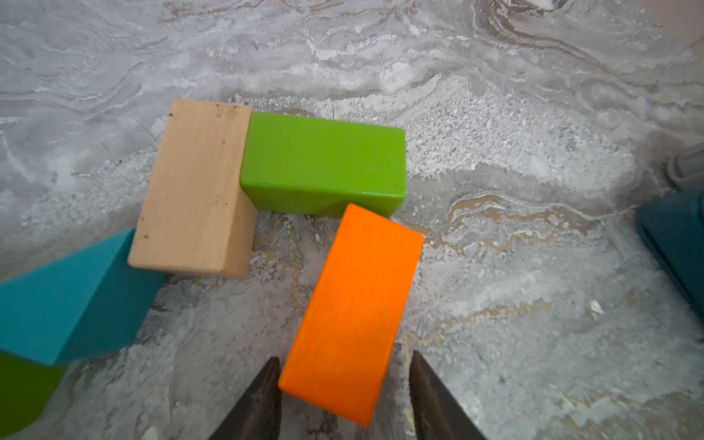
Q1. How much is the width of the orange block @ (336, 367)? Roughly is fine.
A1. roughly 1 inch

Q2. What's the camera's distance to the green brick @ (316, 165)? Roughly is fine.
A2. roughly 3 inches

